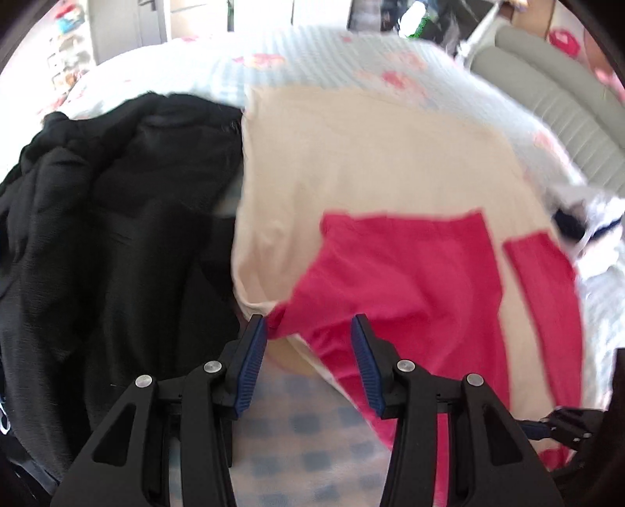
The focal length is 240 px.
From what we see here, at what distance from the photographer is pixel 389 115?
0.337 m

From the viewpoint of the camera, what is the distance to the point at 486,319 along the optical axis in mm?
170

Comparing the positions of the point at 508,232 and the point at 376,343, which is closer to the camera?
the point at 376,343

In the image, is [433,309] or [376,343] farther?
[433,309]

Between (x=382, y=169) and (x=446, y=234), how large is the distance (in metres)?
0.103

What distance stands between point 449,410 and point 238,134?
1.050 feet

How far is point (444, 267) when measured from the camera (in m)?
0.194

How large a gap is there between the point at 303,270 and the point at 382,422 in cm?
12.7

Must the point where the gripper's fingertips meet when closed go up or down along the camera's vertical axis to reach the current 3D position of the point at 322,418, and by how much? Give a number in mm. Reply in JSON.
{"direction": "down", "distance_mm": 71}

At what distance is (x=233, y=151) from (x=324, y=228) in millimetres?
143

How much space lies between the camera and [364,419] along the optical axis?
132 millimetres

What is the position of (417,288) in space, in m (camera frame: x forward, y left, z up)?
(0.182, -0.090, -0.025)

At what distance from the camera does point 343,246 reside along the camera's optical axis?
0.194m

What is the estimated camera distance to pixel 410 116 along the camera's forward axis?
34.7 cm

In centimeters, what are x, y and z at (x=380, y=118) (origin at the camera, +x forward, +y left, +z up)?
(32.5, -11.7, 22.3)

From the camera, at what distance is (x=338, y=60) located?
0.460 metres

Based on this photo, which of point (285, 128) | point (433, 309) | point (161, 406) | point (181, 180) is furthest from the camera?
point (285, 128)

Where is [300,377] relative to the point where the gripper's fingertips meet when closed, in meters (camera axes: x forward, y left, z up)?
(0.014, 0.004, -0.045)

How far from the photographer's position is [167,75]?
1.286 feet

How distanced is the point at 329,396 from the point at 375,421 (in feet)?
0.122

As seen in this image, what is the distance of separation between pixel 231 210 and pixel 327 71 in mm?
441

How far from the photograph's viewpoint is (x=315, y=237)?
0.653 ft

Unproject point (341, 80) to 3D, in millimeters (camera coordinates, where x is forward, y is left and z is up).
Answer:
(396, -69, 368)

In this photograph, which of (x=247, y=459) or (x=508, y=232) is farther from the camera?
(x=508, y=232)

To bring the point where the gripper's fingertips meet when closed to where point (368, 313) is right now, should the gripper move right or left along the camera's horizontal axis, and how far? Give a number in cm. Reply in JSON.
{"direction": "right", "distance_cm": 4.4}

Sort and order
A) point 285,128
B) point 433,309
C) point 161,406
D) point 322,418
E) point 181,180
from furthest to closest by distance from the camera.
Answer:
point 285,128 > point 181,180 > point 433,309 > point 322,418 > point 161,406

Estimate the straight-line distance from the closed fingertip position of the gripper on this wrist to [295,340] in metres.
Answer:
0.034
